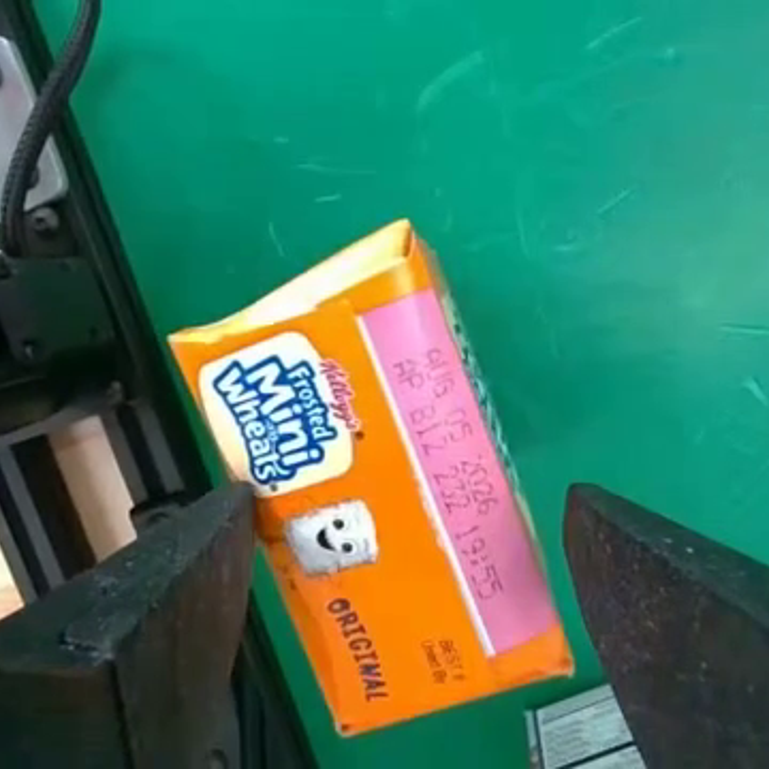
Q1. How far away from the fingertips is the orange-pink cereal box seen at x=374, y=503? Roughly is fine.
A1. 1 centimetre

